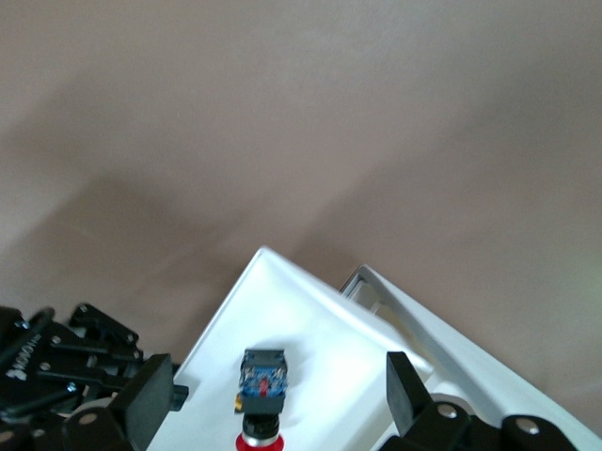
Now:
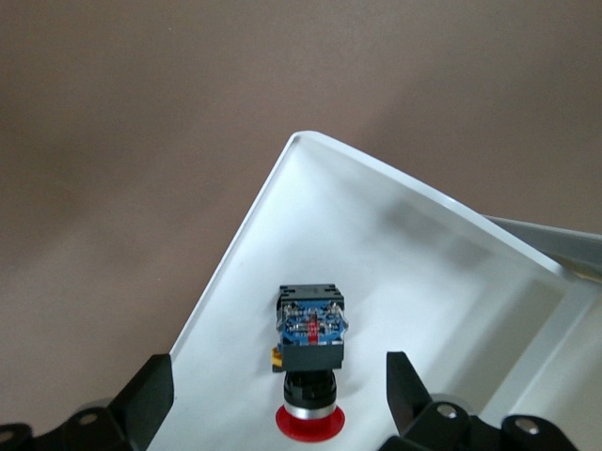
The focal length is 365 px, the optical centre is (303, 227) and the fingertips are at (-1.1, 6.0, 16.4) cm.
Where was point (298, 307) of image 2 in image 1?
[254, 371]
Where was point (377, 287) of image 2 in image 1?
[312, 355]
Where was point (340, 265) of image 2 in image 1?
[289, 337]
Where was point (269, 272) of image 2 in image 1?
[238, 339]
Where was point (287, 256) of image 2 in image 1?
[252, 329]
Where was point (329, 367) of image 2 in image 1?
[273, 412]
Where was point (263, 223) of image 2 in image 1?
[236, 305]
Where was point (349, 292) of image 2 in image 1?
[293, 356]
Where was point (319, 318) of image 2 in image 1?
[268, 380]
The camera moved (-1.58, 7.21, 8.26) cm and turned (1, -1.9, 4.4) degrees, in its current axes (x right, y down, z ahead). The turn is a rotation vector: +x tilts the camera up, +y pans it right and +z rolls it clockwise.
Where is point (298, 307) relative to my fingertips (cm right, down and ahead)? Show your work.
Same point in image 1: (254, 371)
Lens distortion: small
Corrected for the turn = (254, 371) rotated by (-1, 1.9, -4.4) degrees = (277, 381)
Parallax in y = 381 − 307 = 74 px
Pixels from centre = 381 − 227 = 154 px
Depth = (focal length × move down − pixels from centre × move ahead) ÷ parallax = (365 × 7.21 − 154 × 8.26) ÷ 74 = (2631.65 − 1272.04) ÷ 74 = 1359.61 ÷ 74 = 18.4 cm
Right of the camera = (x − centre x) × depth ÷ focal length = (298 − 303) × 18.4 ÷ 365 = -0.3 cm
Down from the camera = (y − centre y) × depth ÷ focal length = (307 − 227) × 18.4 ÷ 365 = 4.0 cm
Offset = (right, down, depth) − fingertips = (-0.3, 4.0, 18.4) − (-1.1, 6.0, 16.4) = (0.8, -2.0, 2.0) cm
Would closing now pinch that exact spot? no
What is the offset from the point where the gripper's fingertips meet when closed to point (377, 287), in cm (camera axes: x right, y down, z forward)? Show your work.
Same point in image 1: (312, 355)
Lens distortion: small
Corrected for the turn = (312, 355) rotated by (-1, 1.9, -4.4) degrees = (334, 361)
Parallax in y = 361 − 287 = 74 px
Pixels from centre = 361 − 227 = 134 px
Depth = (focal length × move down − pixels from centre × move ahead) ÷ parallax = (365 × 7.21 − 134 × 8.26) ÷ 74 = (2631.65 − 1106.84) ÷ 74 = 1524.81 ÷ 74 = 20.6 cm
Right of the camera = (x − centre x) × depth ÷ focal length = (377 − 303) × 20.6 ÷ 365 = 4.2 cm
Down from the camera = (y − centre y) × depth ÷ focal length = (287 − 227) × 20.6 ÷ 365 = 3.4 cm
Offset = (right, down, depth) − fingertips = (4.2, 3.4, 20.6) − (-1.1, 6.0, 16.4) = (5.3, -2.6, 4.2) cm
Would closing now pinch that exact spot? no
